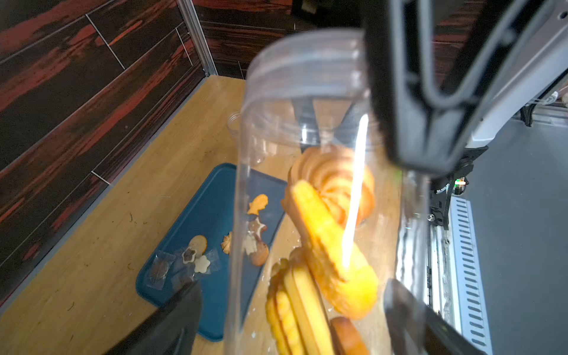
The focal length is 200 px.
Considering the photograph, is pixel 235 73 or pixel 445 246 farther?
pixel 235 73

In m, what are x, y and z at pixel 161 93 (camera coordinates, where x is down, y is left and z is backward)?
(-0.249, 0.399, -0.612)

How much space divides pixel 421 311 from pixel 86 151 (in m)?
0.66

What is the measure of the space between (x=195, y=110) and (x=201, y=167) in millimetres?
232

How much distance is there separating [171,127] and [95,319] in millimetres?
462

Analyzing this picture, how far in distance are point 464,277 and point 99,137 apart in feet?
2.70

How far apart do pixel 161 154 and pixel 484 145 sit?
0.72 m

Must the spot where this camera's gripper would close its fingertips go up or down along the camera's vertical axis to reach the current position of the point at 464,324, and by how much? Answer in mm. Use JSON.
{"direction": "down", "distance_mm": 168}

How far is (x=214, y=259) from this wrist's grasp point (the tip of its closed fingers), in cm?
35.3

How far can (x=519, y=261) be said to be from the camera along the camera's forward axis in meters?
0.36

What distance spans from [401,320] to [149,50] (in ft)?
2.46

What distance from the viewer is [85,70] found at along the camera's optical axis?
1.402ft

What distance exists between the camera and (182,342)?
79 millimetres

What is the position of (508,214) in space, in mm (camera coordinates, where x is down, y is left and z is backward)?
(68, -448, -408)

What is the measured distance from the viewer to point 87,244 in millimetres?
432

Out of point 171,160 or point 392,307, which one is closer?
point 392,307

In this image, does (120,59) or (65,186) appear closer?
(65,186)

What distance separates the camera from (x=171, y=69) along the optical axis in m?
0.63

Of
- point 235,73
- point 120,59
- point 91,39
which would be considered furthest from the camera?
point 235,73

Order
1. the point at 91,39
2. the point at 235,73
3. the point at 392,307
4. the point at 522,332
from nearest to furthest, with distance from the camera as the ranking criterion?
the point at 392,307
the point at 522,332
the point at 91,39
the point at 235,73

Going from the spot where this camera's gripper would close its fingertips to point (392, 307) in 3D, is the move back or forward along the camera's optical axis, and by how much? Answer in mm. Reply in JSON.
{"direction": "back", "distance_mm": 19}

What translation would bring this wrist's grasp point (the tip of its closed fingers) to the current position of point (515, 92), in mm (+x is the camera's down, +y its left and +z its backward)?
(-163, -305, -175)

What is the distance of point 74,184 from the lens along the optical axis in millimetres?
449

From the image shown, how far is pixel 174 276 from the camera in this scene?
1.258 ft

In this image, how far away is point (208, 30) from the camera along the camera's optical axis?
0.66 m

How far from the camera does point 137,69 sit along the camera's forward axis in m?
0.53

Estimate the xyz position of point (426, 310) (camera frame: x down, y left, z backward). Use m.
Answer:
(0.047, -0.051, -0.076)
